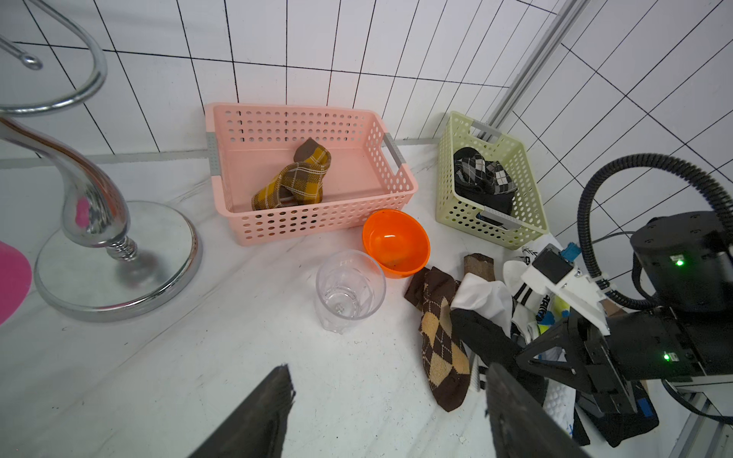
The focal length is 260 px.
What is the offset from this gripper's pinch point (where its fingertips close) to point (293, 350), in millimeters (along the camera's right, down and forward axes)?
(-106, 91, 225)

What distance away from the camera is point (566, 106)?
2.019ft

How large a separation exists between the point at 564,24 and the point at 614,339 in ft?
2.145

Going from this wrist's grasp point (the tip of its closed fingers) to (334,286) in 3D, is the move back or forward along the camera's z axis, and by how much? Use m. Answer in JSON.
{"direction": "forward", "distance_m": 0.265}

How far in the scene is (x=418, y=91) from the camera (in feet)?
1.907

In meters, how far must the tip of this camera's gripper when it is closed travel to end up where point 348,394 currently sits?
0.262

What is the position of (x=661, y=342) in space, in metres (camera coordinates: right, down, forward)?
(0.246, 0.092, 0.223)

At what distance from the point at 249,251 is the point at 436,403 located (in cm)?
32.3

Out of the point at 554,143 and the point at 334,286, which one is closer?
the point at 334,286

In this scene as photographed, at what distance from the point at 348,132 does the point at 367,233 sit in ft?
0.797

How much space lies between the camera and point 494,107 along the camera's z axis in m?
0.741

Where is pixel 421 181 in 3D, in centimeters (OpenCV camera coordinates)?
(9.6, -9.9, 57.2)

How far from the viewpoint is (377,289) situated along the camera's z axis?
320 millimetres

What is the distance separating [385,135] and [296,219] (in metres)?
0.234

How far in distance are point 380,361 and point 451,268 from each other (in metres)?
0.206

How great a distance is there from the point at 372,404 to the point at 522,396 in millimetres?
293

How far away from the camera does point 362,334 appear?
35.8 cm

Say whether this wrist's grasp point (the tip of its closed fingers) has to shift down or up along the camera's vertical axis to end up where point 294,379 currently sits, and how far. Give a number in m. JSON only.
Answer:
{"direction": "down", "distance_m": 0.117}

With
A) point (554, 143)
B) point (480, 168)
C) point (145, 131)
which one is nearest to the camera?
point (145, 131)

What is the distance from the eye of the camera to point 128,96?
365mm

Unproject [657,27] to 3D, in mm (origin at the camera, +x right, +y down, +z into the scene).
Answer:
(511, -349, 470)

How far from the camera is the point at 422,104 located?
0.615 metres

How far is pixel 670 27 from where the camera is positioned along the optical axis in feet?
1.497

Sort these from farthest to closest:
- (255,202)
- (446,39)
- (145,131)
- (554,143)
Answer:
(554,143), (446,39), (145,131), (255,202)

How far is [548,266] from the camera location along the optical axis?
276mm

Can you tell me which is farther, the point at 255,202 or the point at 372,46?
the point at 372,46

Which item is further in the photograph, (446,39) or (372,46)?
(446,39)
